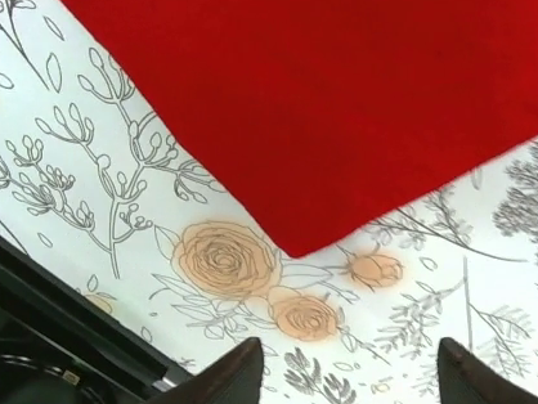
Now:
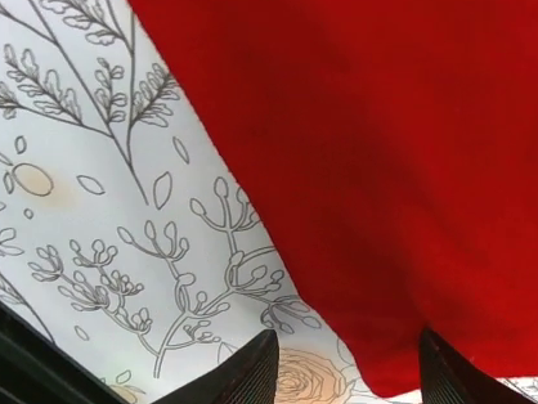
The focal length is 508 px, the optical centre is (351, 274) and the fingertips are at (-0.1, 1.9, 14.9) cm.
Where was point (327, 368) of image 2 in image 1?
[250, 237]
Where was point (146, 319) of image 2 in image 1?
[88, 213]
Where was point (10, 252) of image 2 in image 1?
out of view
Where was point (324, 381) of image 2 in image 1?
[254, 254]
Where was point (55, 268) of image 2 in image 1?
[4, 173]
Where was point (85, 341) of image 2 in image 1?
[50, 248]
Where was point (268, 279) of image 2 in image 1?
[165, 146]
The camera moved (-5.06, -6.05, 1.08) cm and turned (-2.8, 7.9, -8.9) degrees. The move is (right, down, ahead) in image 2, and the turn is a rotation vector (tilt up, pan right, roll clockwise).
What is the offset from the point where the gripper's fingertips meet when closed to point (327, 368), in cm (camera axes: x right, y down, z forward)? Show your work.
Same point in image 1: (250, 237)
Lens distortion: small
Without the rotation = (250, 237) rotated by (2.8, -7.9, 8.9) degrees = (183, 189)
Parallax in y = 189 - 368 = -179 px
Pixels from centre = 189 - 274 = -85 px
Depth = (focal length * move down - pixels from centre * move ahead) / parallax = (508 * (-6.05) - (-85) * 1.08) / (-179) = (-3073.4 - (-91.8)) / (-179) = -2981.6 / (-179) = 16.7 cm
Right of the camera = (x - centre x) * depth / focal length = (327 - 351) * 16.7 / 508 = -0.8 cm
Down from the camera = (y - centre y) * depth / focal length = (368 - 274) * 16.7 / 508 = 3.1 cm
Offset = (right, down, depth) - fingertips = (-0.8, 3.1, 16.7) - (-0.1, 1.9, 14.9) = (-0.7, 1.2, 1.8) cm
Would the fingertips close on that exact spot? no
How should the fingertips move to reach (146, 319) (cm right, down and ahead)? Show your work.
Same point in image 1: (88, 213)
Lens distortion: small
Without the rotation = (88, 213) rotated by (2.8, -7.9, 8.9) degrees = (5, 132)
Parallax in y = 132 - 319 = -187 px
Pixels from centre = 132 - 274 = -142 px
Depth = (focal length * move down - pixels from centre * move ahead) / parallax = (508 * (-6.05) - (-142) * 1.08) / (-187) = (-3073.4 - (-153.36)) / (-187) = -2920.04 / (-187) = 15.6 cm
Right of the camera = (x - centre x) * depth / focal length = (146 - 351) * 15.6 / 508 = -6.3 cm
Down from the camera = (y - centre y) * depth / focal length = (319 - 274) * 15.6 / 508 = 1.4 cm
Offset = (right, down, depth) - fingertips = (-6.3, 1.4, 15.6) - (-0.1, 1.9, 14.9) = (-6.2, -0.5, 0.7) cm
Would the fingertips close on that exact spot? no
